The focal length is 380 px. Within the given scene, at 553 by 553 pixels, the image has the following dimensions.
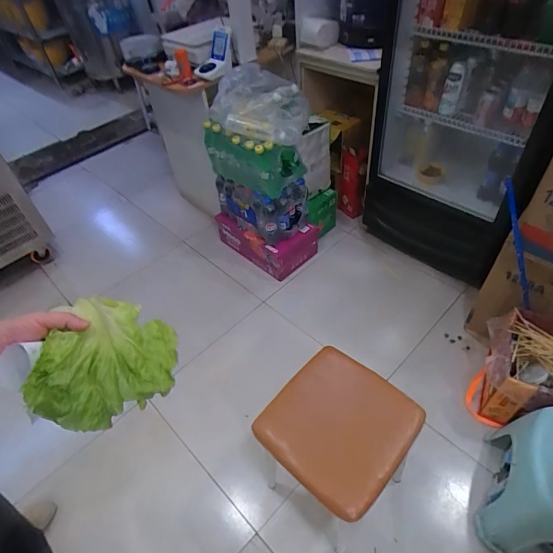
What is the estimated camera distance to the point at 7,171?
5.548 feet

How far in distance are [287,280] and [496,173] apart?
0.918 m

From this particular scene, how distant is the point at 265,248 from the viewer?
1.708 m

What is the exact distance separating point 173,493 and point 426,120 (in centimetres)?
159.5

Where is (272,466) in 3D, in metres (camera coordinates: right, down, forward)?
(-0.013, 0.605, 1.205)

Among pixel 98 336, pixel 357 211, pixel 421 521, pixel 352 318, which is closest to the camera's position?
pixel 98 336

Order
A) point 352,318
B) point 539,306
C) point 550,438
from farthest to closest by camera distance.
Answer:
point 352,318, point 539,306, point 550,438

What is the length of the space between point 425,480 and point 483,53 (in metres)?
1.366

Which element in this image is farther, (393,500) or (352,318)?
(352,318)

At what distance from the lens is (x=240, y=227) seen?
1.784 metres

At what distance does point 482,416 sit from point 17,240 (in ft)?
6.923

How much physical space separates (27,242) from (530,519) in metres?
2.206

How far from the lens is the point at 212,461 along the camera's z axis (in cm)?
124.5

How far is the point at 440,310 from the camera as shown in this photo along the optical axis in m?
1.557

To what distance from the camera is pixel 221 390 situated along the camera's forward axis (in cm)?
140.5

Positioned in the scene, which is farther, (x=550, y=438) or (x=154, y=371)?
(x=550, y=438)

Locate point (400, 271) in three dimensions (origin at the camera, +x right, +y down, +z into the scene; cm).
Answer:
(56.7, -2.4, 173.5)

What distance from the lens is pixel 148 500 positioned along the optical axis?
118.3cm

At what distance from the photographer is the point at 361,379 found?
0.917 metres

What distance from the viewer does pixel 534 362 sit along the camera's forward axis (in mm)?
1175

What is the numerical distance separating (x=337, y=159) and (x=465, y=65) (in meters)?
0.721

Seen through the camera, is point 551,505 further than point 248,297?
No

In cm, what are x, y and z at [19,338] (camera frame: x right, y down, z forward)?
(-29.8, 7.2, 43.9)
